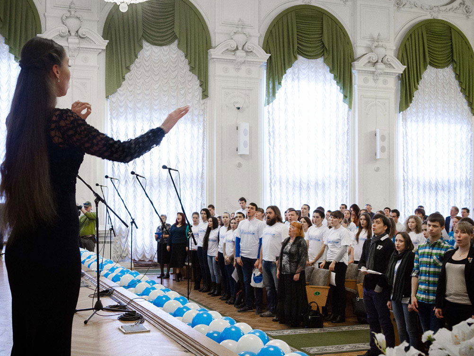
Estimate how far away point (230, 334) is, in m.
3.54
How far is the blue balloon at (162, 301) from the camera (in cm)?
480.1
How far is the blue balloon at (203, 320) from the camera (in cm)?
398.6
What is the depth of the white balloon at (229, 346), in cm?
334.4
